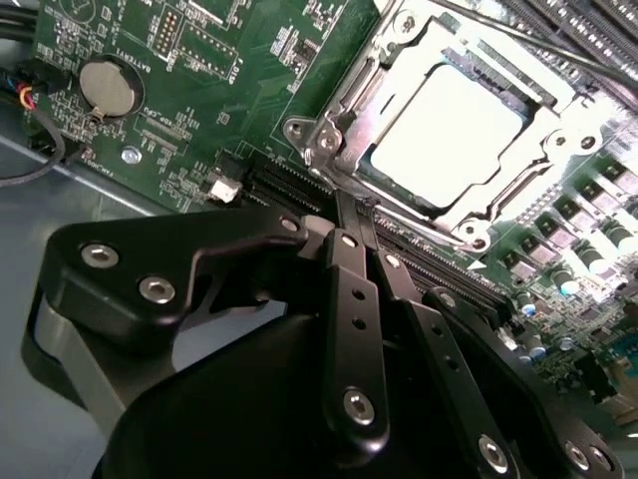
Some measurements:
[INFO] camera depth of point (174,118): 6.0 inches
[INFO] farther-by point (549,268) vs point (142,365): 4.4 inches
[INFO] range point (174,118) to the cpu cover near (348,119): 2.7 inches
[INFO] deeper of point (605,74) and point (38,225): point (38,225)
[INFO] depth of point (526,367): 3.9 inches
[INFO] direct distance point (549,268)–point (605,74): 3.4 inches
